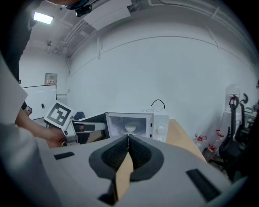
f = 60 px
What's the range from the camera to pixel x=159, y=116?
27.4 centimeters.
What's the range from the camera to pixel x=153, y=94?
79.5 centimeters.
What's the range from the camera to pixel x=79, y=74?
130.8 centimeters.
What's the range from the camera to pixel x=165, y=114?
27.4 centimeters.
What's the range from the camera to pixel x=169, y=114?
74.7 centimeters.
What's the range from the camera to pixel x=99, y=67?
104.7 centimeters.
